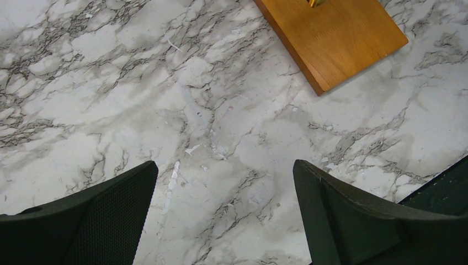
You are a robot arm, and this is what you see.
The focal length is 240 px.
Along the gripper's pointing direction, how far is the fingertip plane from the marble at 224,165? A rough figure will do. around 7 cm
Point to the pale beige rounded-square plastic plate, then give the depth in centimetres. I can't see the pale beige rounded-square plastic plate here.
